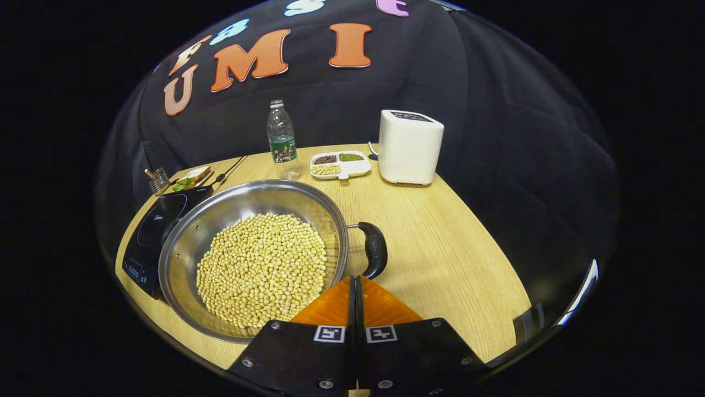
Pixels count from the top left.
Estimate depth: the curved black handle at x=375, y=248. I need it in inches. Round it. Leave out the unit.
6
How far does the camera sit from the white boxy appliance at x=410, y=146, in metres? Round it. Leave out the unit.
0.32
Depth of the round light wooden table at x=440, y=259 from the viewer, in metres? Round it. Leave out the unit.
0.23
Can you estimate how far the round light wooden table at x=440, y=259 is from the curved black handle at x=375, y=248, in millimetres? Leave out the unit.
134
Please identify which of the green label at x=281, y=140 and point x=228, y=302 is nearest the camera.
point x=228, y=302
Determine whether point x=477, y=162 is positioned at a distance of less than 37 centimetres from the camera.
no
